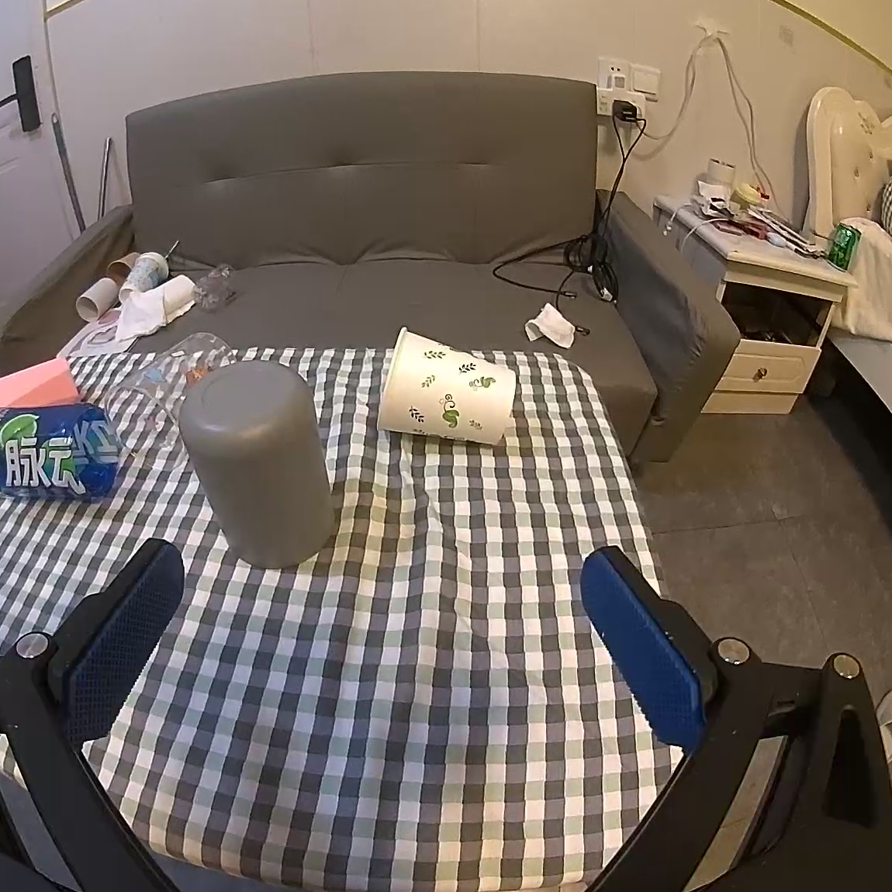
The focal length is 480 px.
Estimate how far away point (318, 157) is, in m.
0.98
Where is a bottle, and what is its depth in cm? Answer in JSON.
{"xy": [63, 451], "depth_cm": 26.2}
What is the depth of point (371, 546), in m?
0.27
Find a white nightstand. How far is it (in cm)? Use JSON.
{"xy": [779, 286], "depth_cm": 78.5}
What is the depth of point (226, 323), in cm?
89.9
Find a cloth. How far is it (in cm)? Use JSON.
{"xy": [408, 710], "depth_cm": 19.5}
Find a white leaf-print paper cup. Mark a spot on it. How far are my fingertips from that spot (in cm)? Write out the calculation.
Where the fingertips would meet: at (389, 539), depth: about 12.9 cm
White leaf-print paper cup: at (443, 392), depth: about 29.8 cm
Ahead = object depth - fingertip depth = 29.8 - 12.9 = 16.9 cm
Right of the fingertips: about 3.5 cm
Down from the fingertips: about -4.6 cm
Distance = sqrt(ahead^2 + right^2 + down^2) = sqrt(16.9^2 + 3.5^2 + (-4.6)^2) = 17.9 cm
